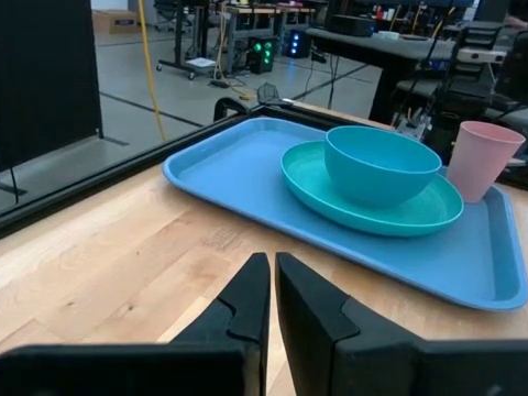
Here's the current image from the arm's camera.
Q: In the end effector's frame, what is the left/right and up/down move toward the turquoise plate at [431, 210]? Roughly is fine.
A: right: 25cm and down: 12cm
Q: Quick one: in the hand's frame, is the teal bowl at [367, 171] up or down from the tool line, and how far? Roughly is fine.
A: down: 5cm
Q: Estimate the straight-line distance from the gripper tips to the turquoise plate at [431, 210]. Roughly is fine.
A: around 45cm
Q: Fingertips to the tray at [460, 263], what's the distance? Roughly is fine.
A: around 39cm
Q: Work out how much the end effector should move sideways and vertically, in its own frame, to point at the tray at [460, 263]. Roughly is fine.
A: right: 25cm and down: 15cm
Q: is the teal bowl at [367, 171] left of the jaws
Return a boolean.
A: false
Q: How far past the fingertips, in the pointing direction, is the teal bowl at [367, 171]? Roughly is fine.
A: around 31cm
